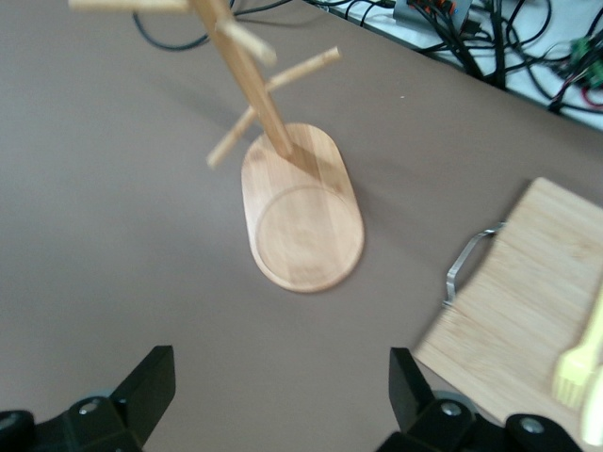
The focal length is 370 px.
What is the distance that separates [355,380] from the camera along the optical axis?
39.6cm

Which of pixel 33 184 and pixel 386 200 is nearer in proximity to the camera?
pixel 386 200

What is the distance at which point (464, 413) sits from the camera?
0.102m

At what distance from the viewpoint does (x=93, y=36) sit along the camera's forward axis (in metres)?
0.604

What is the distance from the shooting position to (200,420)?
416 mm

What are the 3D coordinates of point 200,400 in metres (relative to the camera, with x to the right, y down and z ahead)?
(-0.121, 0.198, 0.422)

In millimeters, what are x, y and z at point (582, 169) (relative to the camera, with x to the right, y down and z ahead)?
(309, -68, 402)

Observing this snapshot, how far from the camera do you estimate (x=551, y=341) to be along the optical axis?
354 mm

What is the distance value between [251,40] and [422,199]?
0.934ft

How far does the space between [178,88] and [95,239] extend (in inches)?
9.80

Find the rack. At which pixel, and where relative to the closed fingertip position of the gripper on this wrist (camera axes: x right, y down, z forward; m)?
(301, 202), offset (0.007, -0.095, 0.284)

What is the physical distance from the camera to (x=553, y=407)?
341mm

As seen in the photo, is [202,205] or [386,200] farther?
[202,205]

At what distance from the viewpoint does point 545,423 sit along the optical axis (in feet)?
0.312

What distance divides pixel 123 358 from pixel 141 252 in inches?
5.28

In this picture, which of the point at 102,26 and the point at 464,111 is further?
the point at 102,26

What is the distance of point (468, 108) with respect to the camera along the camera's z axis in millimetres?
448

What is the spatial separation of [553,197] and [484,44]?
21.8 centimetres
